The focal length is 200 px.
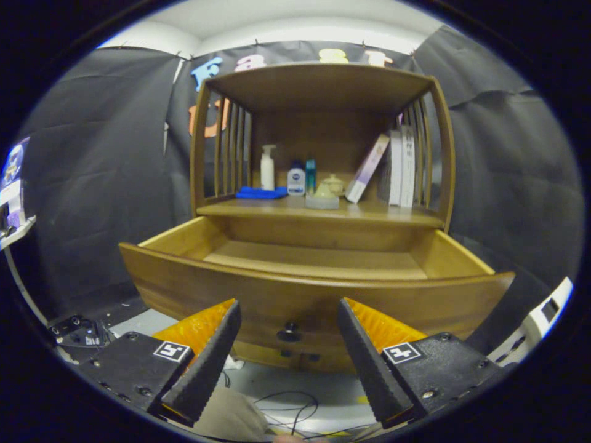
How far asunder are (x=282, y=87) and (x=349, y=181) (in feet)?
1.418

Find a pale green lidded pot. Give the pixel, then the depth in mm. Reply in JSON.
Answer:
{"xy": [321, 197], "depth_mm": 426}

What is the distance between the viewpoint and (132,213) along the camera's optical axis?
31.06 inches

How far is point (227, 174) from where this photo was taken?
0.536 meters

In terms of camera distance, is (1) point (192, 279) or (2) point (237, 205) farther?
(2) point (237, 205)

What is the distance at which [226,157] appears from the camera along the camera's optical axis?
0.519m

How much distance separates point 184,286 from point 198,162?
0.337 metres

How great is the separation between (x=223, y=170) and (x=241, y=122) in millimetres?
237

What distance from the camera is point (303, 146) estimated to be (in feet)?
2.212

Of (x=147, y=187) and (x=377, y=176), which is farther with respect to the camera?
(x=147, y=187)

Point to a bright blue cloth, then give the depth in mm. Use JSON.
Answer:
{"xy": [260, 192], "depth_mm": 595}

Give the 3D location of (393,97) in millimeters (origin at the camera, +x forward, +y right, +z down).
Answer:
(405, 285, -414)

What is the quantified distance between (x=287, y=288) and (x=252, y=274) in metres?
0.032

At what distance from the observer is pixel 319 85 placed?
40.5 cm

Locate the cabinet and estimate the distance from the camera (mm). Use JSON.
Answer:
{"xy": [316, 92], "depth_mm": 454}

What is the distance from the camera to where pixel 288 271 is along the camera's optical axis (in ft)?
1.223

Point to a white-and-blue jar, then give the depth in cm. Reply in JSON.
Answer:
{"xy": [295, 181], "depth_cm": 67.1}

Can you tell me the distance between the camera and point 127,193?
0.746 meters

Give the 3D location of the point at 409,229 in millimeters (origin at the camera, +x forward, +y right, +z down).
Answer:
(439, 288, 21)

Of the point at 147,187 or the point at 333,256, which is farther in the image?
the point at 147,187

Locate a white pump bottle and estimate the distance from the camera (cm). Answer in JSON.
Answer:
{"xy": [266, 168], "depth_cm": 63.5}

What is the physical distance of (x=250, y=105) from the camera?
1.821 ft
